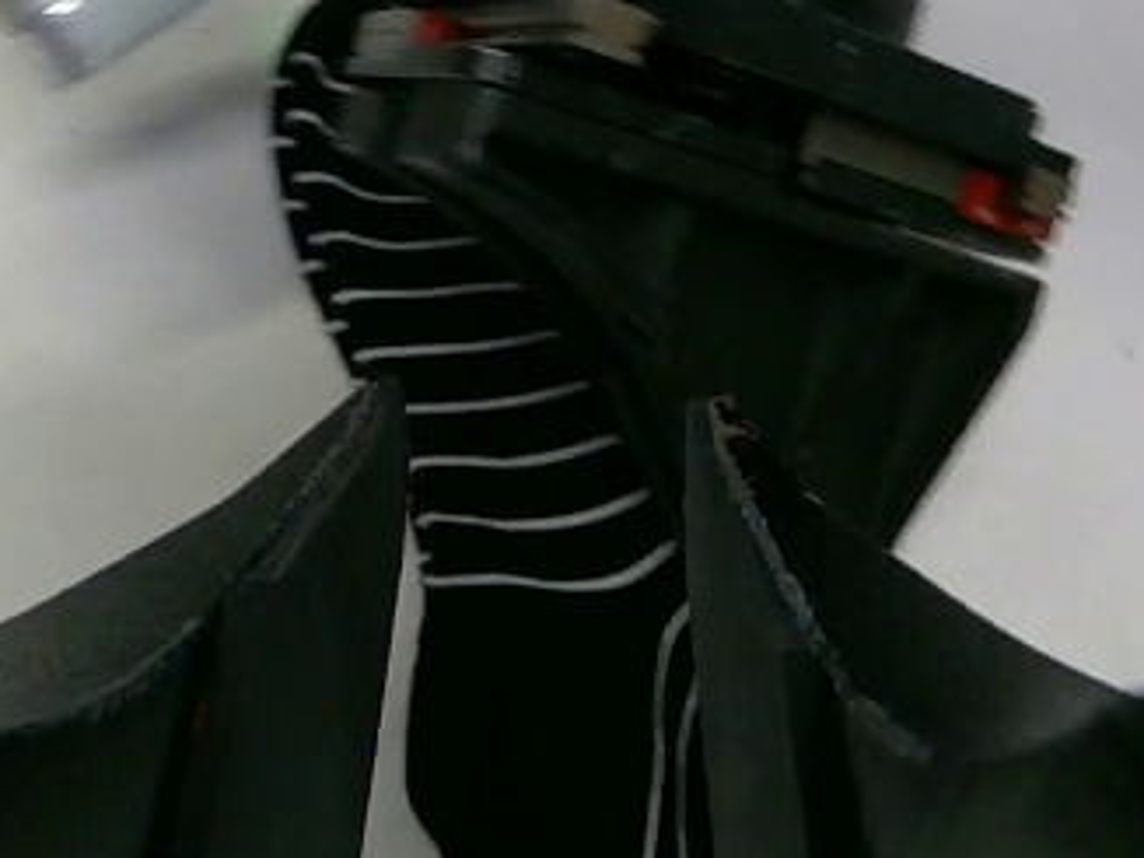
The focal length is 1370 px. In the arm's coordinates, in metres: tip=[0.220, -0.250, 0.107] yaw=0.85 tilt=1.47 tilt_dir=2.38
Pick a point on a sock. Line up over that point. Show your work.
Sock: pixel (551, 705)
Spot straight below the gripper: (328, 658)
Offset right in the image ≈ 0.036 m
Offset up in the image ≈ -0.004 m
Image right, in the arm's axes = (cos(yaw), sin(yaw)) = (cos(0.85), sin(0.85)) = (0.660, 0.751)
Image up, in the arm's axes = (-sin(yaw), cos(yaw)) = (-0.751, 0.660)
Move = offset right * image right + offset up * image up = 0.036 * (0.660, 0.751) + (-0.004) * (-0.751, 0.660) = (0.027, 0.024) m
Target = tip + move = (0.220, -0.250) + (0.027, 0.024) = (0.247, -0.226) m
Length of the move = sqrt(0.027^2 + 0.024^2) = 0.036 m
Lined up before the move (within 0.02 m)? 0.036 >= 0.02, so no
